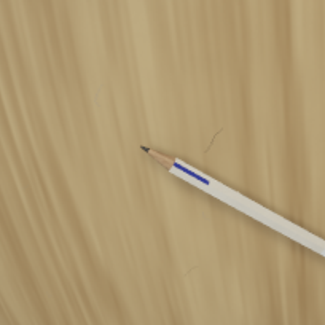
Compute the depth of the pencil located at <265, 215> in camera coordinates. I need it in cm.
roughly 22.7 cm
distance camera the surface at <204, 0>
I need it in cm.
roughly 19.2 cm
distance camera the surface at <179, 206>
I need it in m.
roughly 0.241 m
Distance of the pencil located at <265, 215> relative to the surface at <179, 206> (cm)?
roughly 3.8 cm
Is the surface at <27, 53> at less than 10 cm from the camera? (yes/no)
no
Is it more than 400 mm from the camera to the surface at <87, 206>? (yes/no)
no
